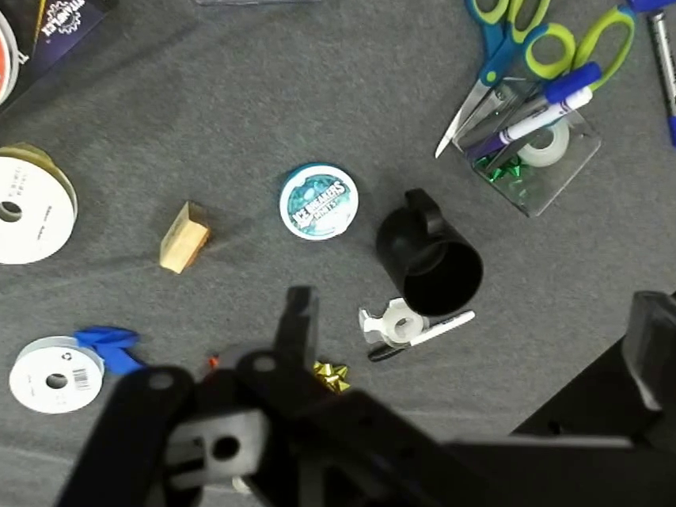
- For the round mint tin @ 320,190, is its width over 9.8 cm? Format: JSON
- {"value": false}
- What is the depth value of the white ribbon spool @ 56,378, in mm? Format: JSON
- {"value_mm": 584}
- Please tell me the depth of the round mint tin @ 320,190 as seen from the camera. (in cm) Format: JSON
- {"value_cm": 56.2}
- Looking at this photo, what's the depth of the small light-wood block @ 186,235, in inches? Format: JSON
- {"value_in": 20.2}
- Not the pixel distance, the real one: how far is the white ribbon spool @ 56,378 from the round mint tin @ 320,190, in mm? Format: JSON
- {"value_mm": 326}
